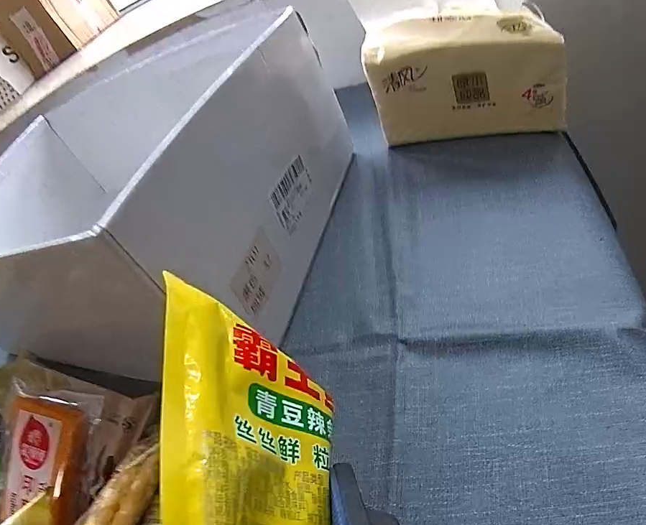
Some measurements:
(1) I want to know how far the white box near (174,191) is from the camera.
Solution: Close to 15.7 centimetres.
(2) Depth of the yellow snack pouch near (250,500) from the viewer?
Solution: Roughly 7.4 centimetres.
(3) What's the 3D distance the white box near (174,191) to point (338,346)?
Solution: ~10.9 centimetres
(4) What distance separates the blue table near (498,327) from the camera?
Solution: I'd say 19.4 centimetres.
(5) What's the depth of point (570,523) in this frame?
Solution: I'd say 12.7 centimetres.
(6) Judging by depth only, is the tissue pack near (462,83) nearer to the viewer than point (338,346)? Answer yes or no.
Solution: no
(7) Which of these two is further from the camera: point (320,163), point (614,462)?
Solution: The more distant is point (320,163).
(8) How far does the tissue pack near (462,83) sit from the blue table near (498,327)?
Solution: ~16.6 centimetres
